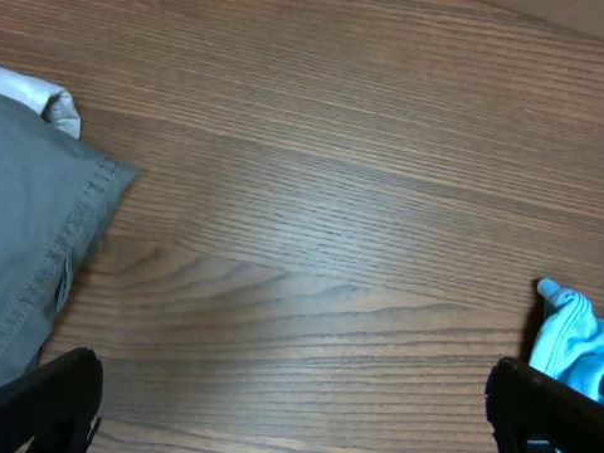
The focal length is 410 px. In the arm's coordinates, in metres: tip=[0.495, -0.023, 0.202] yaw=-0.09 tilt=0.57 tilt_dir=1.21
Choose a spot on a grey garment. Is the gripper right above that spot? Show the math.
Grey garment: at (6, 189)
Spot straight below the gripper: (246, 299)
Gap right in the image ≈ -0.133 m
Gap up in the image ≈ 0.063 m
Image right, in the arm's axes = (cos(yaw), sin(yaw)) = (cos(-0.09), sin(-0.09)) = (0.996, -0.090)
Image up, in the arm's axes = (-sin(yaw), cos(yaw)) = (0.090, 0.996)
Move = gap right × image right + gap up × image up = -0.133 × (0.996, -0.090) + 0.063 × (0.090, 0.996) = (-0.127, 0.075) m
New position = tip + move = (0.495, -0.023) + (-0.127, 0.075) = (0.368, 0.052) m
Distance to move = √((-0.127)² + 0.075²) = 0.147 m
Lined up (within 0.02 m)? 0.147 ≥ 0.02, so no
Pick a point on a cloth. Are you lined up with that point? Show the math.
Cloth: at (45, 96)
Spot straight below the gripper: (246, 299)
Gap right in the image ≈ -0.127 m
Gap up in the image ≈ 0.125 m
Image right, in the arm's axes = (cos(yaw), sin(yaw)) = (cos(-0.09), sin(-0.09)) = (0.996, -0.090)
Image up, in the arm's axes = (-sin(yaw), cos(yaw)) = (0.090, 0.996)
Move = gap right × image right + gap up × image up = -0.127 × (0.996, -0.090) + 0.125 × (0.090, 0.996) = (-0.115, 0.136) m
New position = tip + move = (0.495, -0.023) + (-0.115, 0.136) = (0.380, 0.113) m
Distance to move = √((-0.115)² + 0.136²) = 0.178 m
Lined up (within 0.02 m)? 0.178 ≥ 0.02, so no
